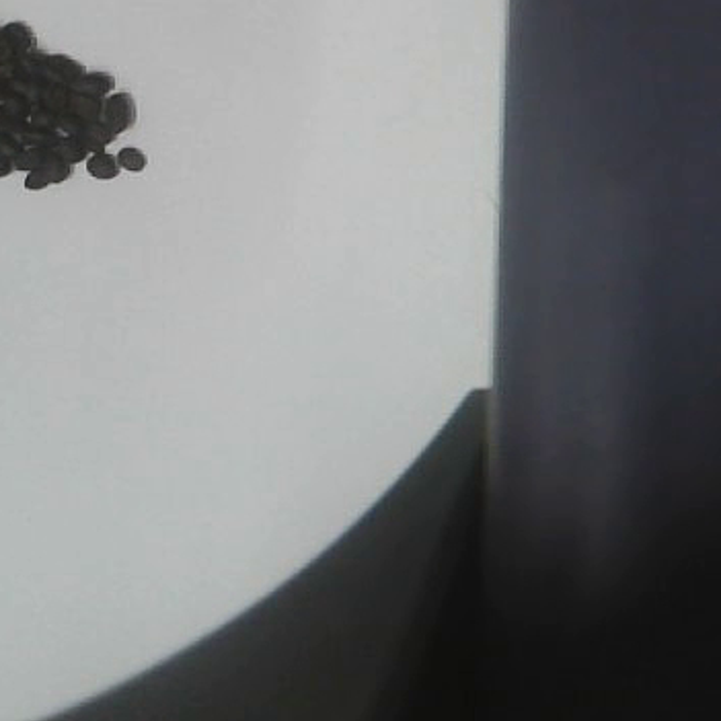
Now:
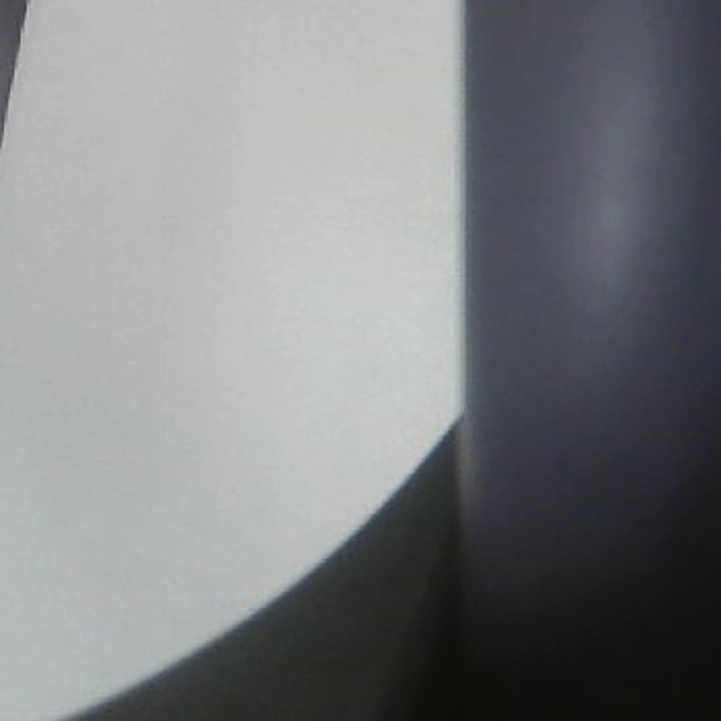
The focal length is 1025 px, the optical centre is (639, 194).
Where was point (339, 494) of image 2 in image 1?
[22, 347]
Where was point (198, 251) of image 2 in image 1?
out of view
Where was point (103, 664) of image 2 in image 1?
out of view
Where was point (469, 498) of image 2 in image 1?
on the gripper
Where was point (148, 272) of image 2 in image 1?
out of view
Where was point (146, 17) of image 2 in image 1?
out of view
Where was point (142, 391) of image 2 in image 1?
out of view
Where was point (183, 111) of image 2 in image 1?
out of view
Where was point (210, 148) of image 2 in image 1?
out of view
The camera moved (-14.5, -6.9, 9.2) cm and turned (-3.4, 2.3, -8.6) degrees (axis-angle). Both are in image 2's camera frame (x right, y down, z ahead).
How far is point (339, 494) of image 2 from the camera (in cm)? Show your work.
Match in image 1: (22, 347)
Lens distortion: too large to triangulate
Depth by eye ≈ 23.2 cm
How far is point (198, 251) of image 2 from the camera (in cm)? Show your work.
Match in image 1: out of view, so can't triangulate
Depth by eye ≈ 22.4 cm
